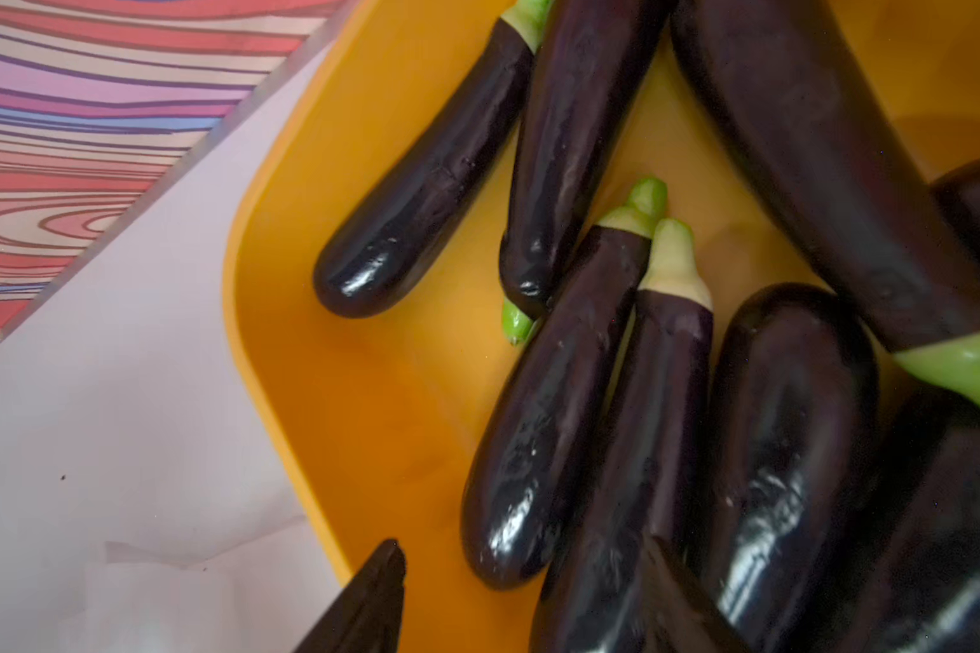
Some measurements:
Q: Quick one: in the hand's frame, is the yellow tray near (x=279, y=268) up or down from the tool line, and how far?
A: 0.023 m up
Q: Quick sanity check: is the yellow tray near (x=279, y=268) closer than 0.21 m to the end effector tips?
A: yep
